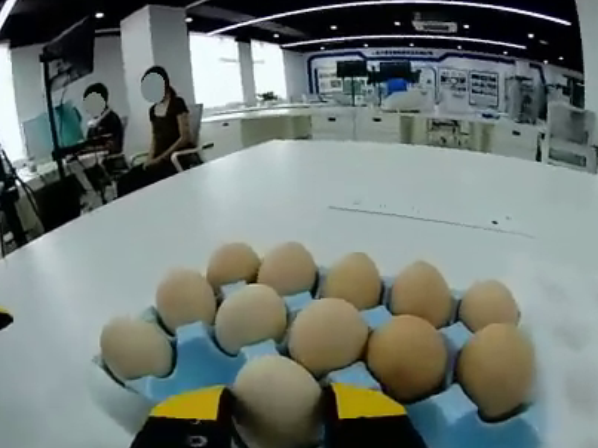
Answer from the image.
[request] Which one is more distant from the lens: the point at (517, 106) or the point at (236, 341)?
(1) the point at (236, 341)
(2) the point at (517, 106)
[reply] 2
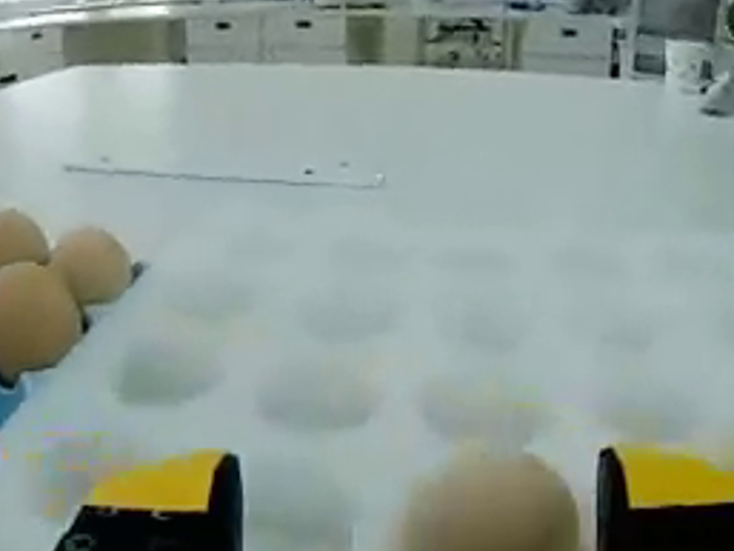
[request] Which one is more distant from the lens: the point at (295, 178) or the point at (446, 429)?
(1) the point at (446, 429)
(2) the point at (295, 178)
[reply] 2
